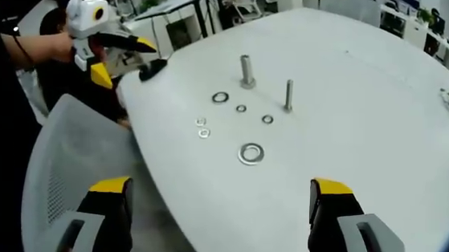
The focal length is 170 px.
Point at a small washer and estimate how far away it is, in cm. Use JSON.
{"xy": [249, 147], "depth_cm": 23.8}
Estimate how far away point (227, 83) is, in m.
0.371
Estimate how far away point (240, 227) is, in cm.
15.6
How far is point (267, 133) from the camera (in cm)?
24.8
